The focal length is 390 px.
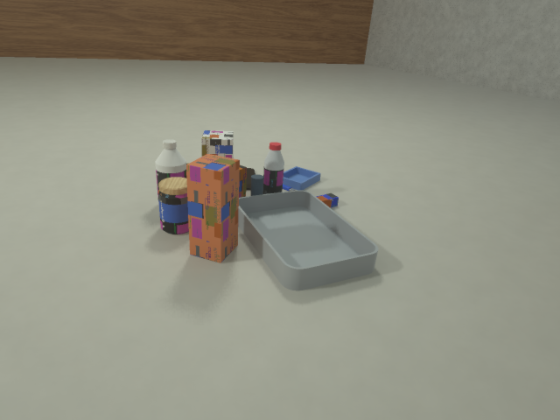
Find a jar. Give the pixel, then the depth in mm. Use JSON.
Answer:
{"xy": [173, 206], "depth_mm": 796}

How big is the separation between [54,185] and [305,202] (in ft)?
2.149

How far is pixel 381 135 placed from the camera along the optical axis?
5.673ft

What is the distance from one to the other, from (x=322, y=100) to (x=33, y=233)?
1947 millimetres

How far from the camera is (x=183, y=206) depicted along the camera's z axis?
80.5 cm

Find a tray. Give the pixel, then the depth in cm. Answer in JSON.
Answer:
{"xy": [304, 240], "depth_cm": 84.1}

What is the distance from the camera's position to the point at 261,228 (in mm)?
874

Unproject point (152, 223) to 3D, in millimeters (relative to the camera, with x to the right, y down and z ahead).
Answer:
(-284, 30, 869)

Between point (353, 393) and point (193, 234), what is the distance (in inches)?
15.77

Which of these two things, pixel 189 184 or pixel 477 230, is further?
pixel 477 230

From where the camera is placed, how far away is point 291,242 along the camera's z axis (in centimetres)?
82.8

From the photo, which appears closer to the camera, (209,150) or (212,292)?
(212,292)

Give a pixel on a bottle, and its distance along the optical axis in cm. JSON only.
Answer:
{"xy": [273, 170], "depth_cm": 96.6}

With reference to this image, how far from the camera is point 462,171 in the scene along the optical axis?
1.350m

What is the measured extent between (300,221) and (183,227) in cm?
27.0

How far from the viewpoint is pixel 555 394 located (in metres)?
0.522

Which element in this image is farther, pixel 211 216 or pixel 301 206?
pixel 301 206

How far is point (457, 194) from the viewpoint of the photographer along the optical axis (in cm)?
114.8

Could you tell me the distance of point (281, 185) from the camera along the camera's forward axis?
996 millimetres

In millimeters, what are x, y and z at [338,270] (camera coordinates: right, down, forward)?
(105, 110, 705)
